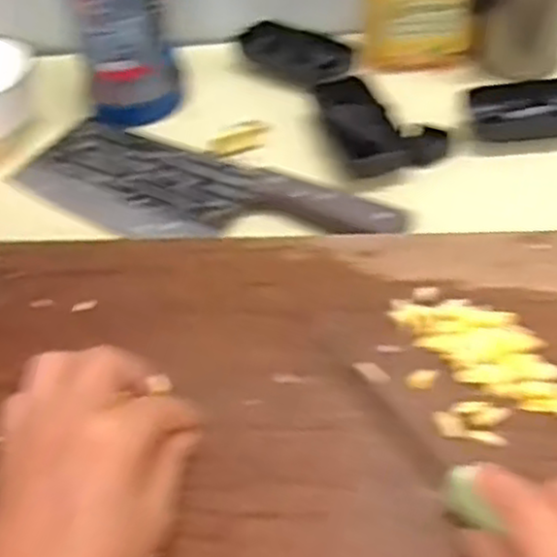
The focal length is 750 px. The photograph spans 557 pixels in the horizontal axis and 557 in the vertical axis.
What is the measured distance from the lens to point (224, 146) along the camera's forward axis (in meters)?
0.56

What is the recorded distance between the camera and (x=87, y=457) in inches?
11.44

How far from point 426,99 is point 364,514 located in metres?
0.33

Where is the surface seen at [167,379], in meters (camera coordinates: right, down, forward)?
(-0.057, 0.052, 0.385)

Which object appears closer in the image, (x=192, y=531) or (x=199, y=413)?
(x=192, y=531)

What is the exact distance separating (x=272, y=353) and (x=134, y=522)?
122 millimetres

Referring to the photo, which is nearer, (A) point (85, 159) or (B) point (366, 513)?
(B) point (366, 513)

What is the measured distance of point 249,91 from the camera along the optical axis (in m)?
0.65

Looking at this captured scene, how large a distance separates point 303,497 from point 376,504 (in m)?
0.03

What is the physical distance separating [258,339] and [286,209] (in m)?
0.12

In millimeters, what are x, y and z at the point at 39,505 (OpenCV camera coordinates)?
(-89, 84, 283)

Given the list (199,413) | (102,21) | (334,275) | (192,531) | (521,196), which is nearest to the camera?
(192,531)

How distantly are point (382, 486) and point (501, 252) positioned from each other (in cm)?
16.1

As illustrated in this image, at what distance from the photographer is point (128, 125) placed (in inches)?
23.31

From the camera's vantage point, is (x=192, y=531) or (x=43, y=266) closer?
(x=192, y=531)

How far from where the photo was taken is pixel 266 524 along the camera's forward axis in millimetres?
333

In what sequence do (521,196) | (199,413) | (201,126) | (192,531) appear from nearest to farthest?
(192,531), (199,413), (521,196), (201,126)

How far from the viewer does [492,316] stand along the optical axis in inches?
15.17

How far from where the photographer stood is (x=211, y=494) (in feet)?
1.12

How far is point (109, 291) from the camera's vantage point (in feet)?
1.42

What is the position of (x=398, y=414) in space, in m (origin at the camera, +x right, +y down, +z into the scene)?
(0.057, 0.064, 0.360)

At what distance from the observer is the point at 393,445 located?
0.35m
